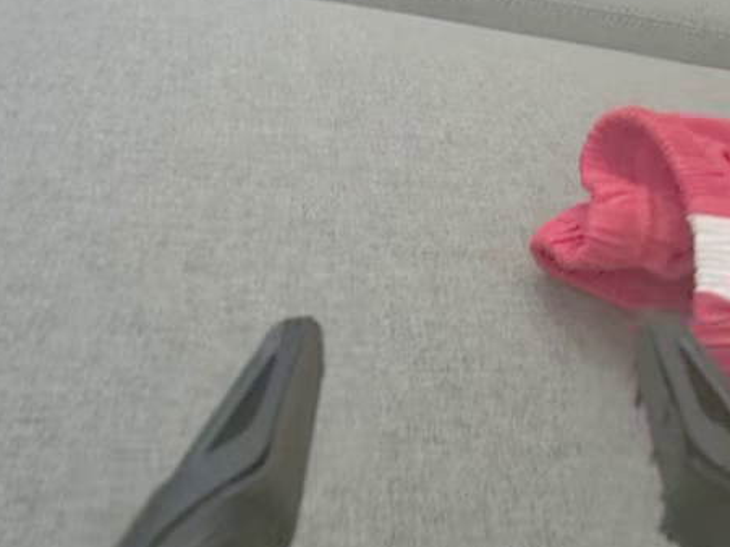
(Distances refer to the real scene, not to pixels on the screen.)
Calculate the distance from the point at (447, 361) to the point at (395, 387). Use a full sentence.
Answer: The 3D distance between the point at (447, 361) and the point at (395, 387) comes to 17 millimeters.
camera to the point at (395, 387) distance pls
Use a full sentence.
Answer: The point at (395, 387) lies at roughly 201 millimeters from the camera.
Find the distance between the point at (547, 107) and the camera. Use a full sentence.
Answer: The range from the camera to the point at (547, 107) is 315 millimeters.
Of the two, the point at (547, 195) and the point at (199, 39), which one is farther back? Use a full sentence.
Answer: Between the point at (547, 195) and the point at (199, 39), the more distant from the lens is the point at (199, 39).
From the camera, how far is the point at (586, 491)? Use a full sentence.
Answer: Measured from the camera, the point at (586, 491) is 186 millimeters away.
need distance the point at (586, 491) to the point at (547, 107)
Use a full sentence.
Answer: A straight line from the point at (586, 491) to the point at (547, 107) would be 178 millimeters long.
